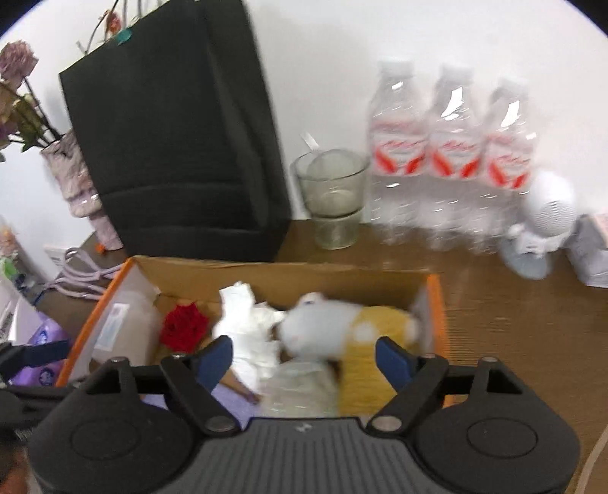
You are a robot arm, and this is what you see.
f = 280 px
Q: Nearer to camera: the spot at pixel column 410, row 176, or the spot at pixel column 209, row 48?
a) the spot at pixel column 410, row 176 b) the spot at pixel column 209, row 48
A: b
Q: In this image, is the spot at pixel column 125, row 354 over 0.1 m away from the camera?
a) Yes b) No
A: a
Q: Please identify which of the spot at pixel column 514, row 262 and the spot at pixel column 287, row 61 is nearest the camera.
a) the spot at pixel column 287, row 61 b) the spot at pixel column 514, row 262
A: a
Q: Range to the spot at pixel column 272, row 236?
a) 1.331 m b) 0.672 m c) 0.340 m
A: c
Q: Less than 0.16 m from the camera: is that where the spot at pixel column 298, row 81 is?
a) No b) Yes
A: a
Q: How far do you reckon the spot at pixel column 410, row 176 is from the spot at pixel column 125, row 354?
a) 0.217 m b) 0.349 m c) 0.135 m
A: b
Q: Roughly how far is the spot at pixel column 209, row 48 from the spot at pixel column 514, row 262 in the actual scene?
a) 0.228 m b) 0.423 m
A: b
